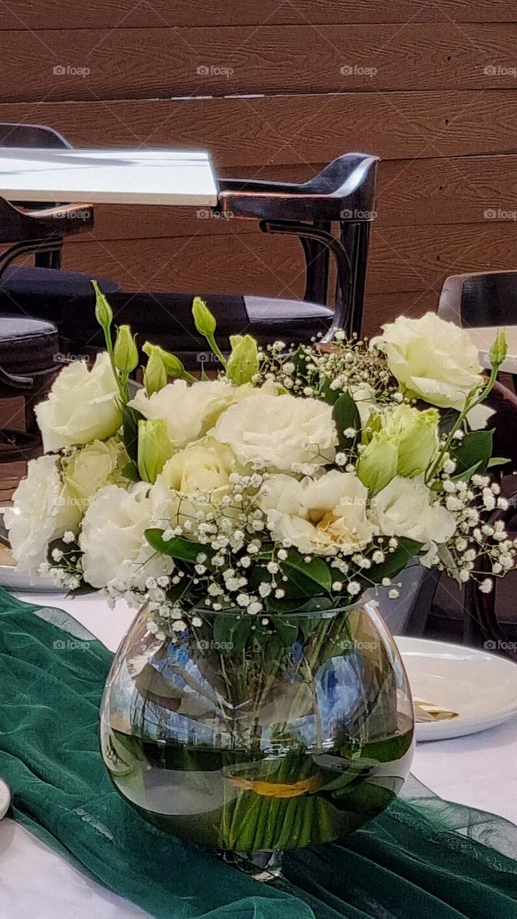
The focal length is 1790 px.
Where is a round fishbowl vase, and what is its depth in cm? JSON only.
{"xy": [258, 727], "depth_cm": 124.2}
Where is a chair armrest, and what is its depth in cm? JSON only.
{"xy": [306, 196], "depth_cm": 290.5}
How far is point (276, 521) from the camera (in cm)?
120.3
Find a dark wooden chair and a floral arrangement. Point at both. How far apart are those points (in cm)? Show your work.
Dark wooden chair: at (270, 314), depth ≈ 285.9 cm
Floral arrangement: at (263, 560), depth ≈ 121.4 cm
Difference across the image ≈ 30.1 cm
Depth difference = 285.9 - 121.4 = 164.5 cm
Straight-line distance = sqrt(difference across the image^2 + depth difference^2) = sqrt(30.1^2 + 164.5^2) = 167.2 cm
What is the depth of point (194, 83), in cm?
391.6
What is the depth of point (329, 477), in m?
1.21
